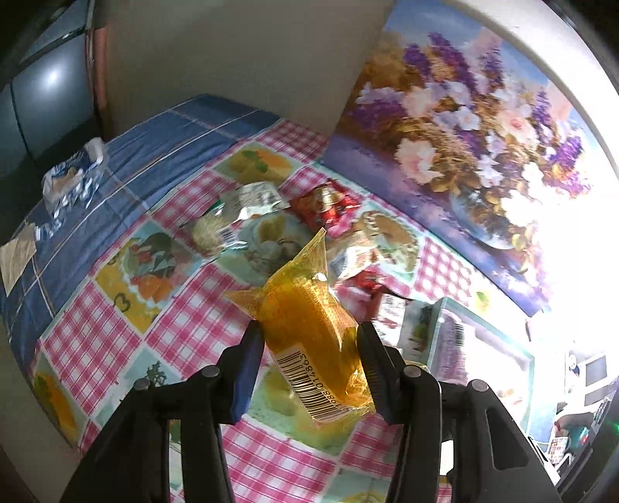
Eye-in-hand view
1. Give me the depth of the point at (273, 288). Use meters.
0.109 meters.
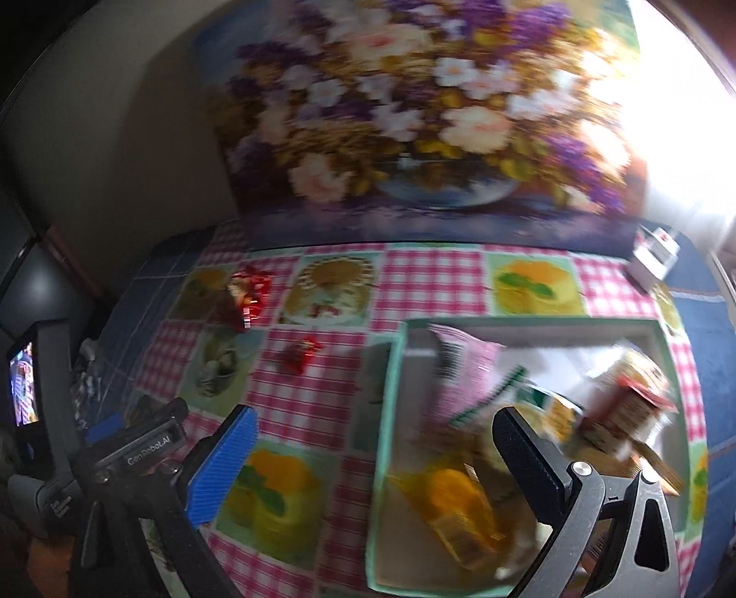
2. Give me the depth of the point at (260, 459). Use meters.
0.235 meters.
